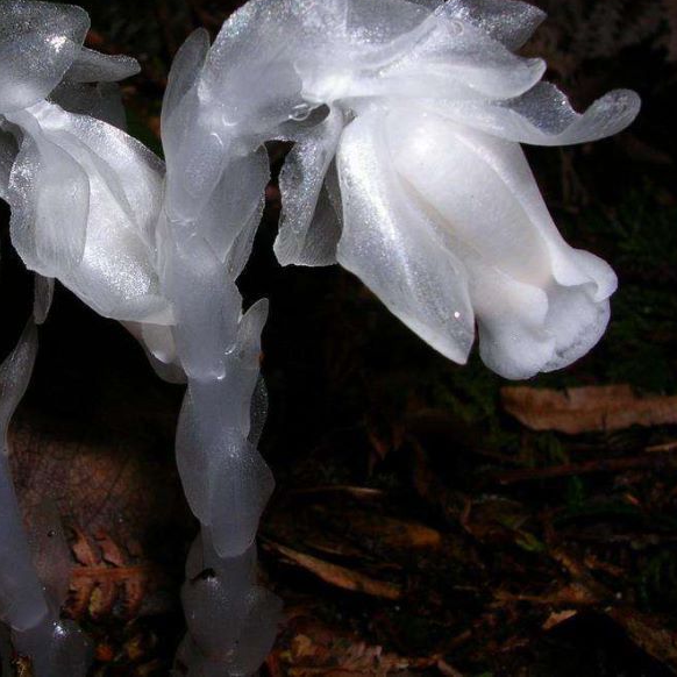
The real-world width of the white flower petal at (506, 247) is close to 1 cm.
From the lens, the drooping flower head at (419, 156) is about 16 cm away.
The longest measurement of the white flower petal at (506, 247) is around 3 cm.
